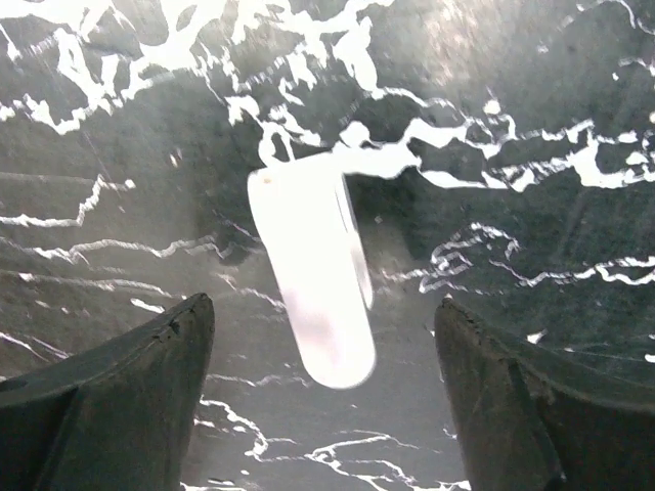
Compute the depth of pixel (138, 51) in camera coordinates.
12.9 centimetres
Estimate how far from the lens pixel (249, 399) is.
19.5 centimetres
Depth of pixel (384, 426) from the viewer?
20.4 centimetres
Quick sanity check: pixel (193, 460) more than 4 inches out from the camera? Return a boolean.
True
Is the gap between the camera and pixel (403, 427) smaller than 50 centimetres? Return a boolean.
True
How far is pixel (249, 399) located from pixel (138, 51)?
14.3 centimetres
